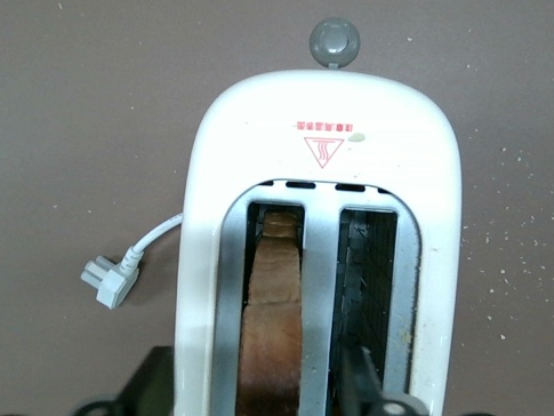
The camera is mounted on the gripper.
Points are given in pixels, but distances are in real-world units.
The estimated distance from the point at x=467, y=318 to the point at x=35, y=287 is 36 centimeters.
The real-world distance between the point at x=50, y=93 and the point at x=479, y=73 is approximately 34 centimeters.
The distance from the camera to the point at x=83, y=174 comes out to 36 centimeters.
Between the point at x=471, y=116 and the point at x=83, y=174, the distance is 31 centimeters.
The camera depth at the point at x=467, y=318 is 36 centimeters.
